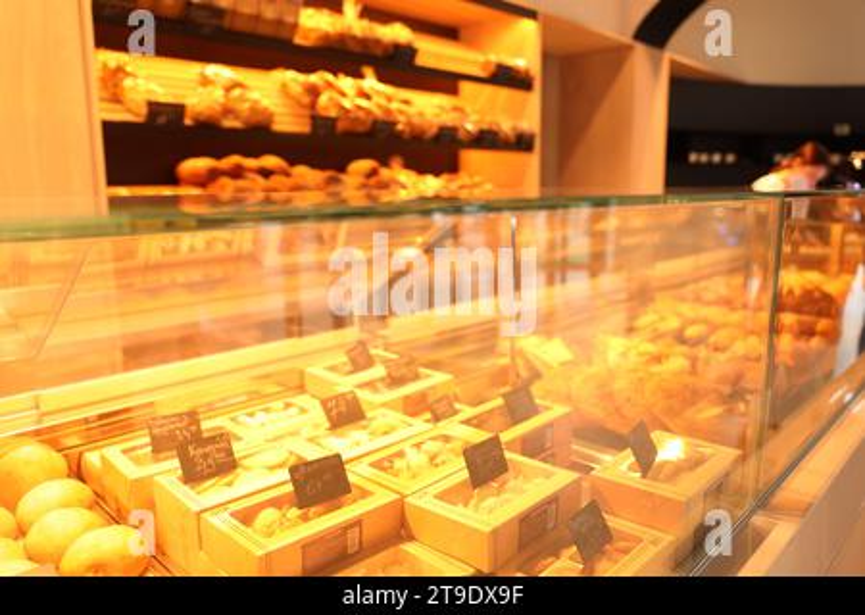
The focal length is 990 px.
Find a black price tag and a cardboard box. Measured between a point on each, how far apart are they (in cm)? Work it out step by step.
Black price tag: at (591, 531), depth ≈ 105.7 cm
Cardboard box: at (300, 539), depth ≈ 98.5 cm
Gap in the image plane ≈ 30.0 cm
Depth gap = 105.7 - 98.5 = 7.2 cm
Total distance = sqrt(gap in the image plane^2 + depth gap^2) = sqrt(30.0^2 + 7.2^2) = 30.9 cm
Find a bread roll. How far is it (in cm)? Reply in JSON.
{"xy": [106, 554], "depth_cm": 98.3}
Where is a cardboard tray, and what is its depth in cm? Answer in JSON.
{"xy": [498, 525], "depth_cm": 101.0}
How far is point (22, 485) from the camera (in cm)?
113.3
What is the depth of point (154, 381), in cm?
140.8
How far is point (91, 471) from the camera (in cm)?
117.8
